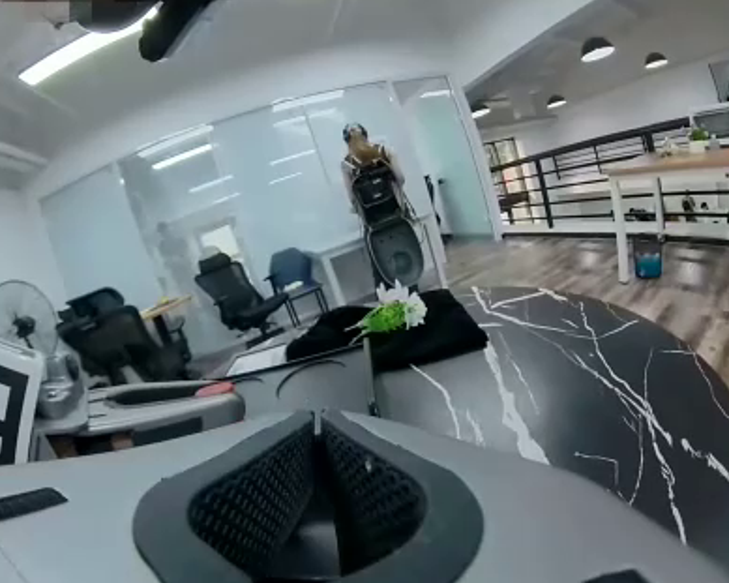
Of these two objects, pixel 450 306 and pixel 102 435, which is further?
pixel 450 306

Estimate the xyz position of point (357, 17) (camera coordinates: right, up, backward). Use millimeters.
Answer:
(40, 3351, -2618)

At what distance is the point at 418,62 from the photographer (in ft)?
9.836

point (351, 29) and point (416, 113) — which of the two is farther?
point (416, 113)

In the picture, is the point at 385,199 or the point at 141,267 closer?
the point at 385,199

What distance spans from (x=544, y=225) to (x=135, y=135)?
194.20 inches

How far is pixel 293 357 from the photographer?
1.591 feet

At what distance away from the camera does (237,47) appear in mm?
2290

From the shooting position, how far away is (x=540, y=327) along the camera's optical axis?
39.0 centimetres

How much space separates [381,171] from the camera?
1778 mm

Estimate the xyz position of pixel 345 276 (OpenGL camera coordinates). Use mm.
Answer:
(-204, 166, -3142)

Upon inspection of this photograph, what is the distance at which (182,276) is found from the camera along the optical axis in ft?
8.518

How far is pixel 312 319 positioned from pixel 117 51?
383.9 cm

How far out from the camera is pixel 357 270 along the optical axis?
3.170 metres

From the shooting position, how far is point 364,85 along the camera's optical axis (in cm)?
285.8

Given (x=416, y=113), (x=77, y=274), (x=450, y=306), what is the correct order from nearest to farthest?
(x=450, y=306) < (x=77, y=274) < (x=416, y=113)

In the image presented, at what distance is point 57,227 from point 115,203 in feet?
2.671

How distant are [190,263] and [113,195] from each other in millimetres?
1156

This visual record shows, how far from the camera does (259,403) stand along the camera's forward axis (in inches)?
11.33

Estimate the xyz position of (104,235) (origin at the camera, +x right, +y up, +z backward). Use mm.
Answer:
(-2743, 579, -2198)

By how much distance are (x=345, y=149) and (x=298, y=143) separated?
52.6 centimetres

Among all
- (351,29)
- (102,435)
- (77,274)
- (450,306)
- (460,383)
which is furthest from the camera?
(351,29)

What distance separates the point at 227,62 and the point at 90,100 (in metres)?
1.643
